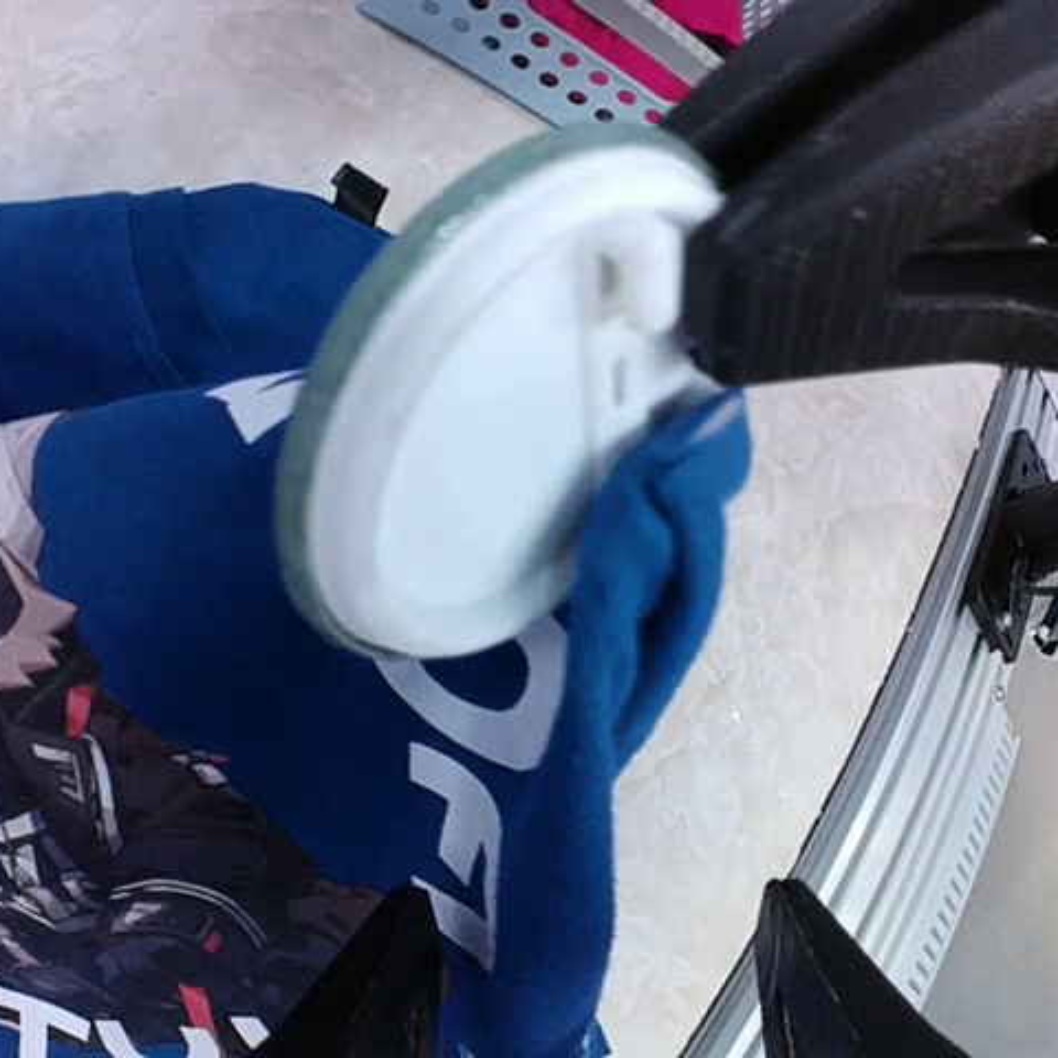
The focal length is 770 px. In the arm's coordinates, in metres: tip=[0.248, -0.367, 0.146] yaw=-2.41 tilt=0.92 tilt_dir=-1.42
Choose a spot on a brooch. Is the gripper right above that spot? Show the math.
Brooch: at (477, 417)
Spot straight below the gripper: (305, 821)
Offset right in the picture ≈ -0.043 m (measured parallel to the ground, though from here the point appears right of the landing spot)
Offset up in the picture ≈ 0.040 m
Picture right, in the arm's axes = (cos(yaw), sin(yaw)) = (cos(-2.41), sin(-2.41)) = (-0.744, -0.668)
Picture up, in the arm's axes = (-sin(yaw), cos(yaw)) = (0.668, -0.744)
Move = offset right × picture right + offset up × picture up = -0.043 × (-0.744, -0.668) + 0.040 × (0.668, -0.744) = (0.059, -0.001) m
New position = tip + move = (0.248, -0.367) + (0.059, -0.001) = (0.307, -0.368) m
Length of the move = √(0.059² + (-0.001)²) = 0.059 m
Lined up (within 0.02 m)? 0.059 ≥ 0.02, so no
